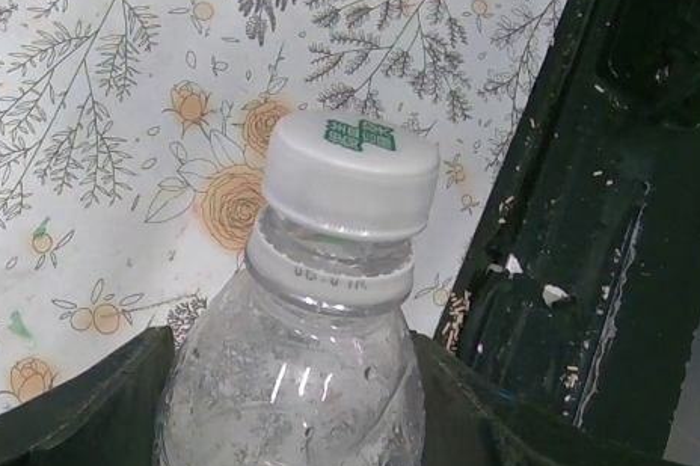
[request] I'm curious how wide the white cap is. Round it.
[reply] 3 cm
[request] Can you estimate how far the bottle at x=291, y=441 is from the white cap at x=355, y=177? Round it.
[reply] 5 cm
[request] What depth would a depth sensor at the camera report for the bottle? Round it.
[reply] 11 cm
